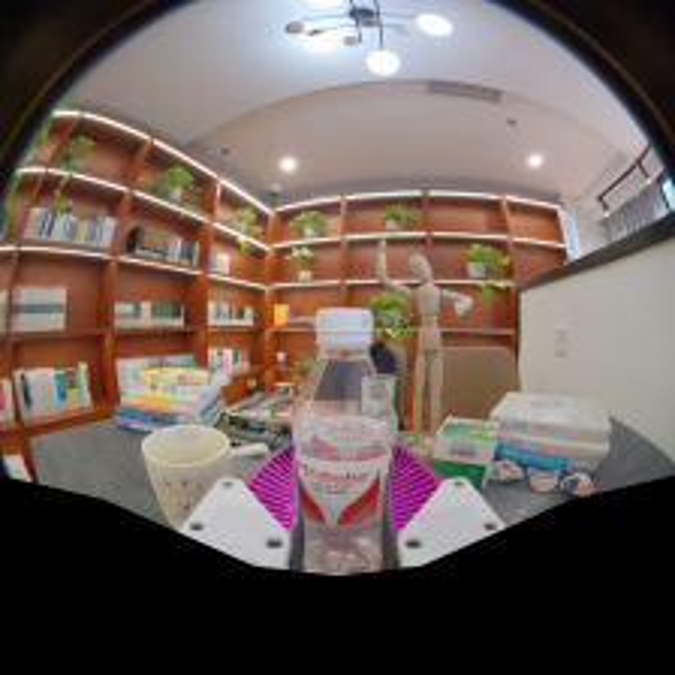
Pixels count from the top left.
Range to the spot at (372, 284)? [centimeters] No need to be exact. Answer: 239 centimeters.
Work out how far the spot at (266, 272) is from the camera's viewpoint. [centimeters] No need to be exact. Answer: 251 centimeters.
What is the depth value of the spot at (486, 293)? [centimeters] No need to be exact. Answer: 187 centimeters.
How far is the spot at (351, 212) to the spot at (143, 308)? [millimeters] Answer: 2024 millimeters.
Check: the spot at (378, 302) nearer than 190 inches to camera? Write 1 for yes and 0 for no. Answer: 1
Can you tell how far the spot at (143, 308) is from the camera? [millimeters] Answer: 1347 millimeters.
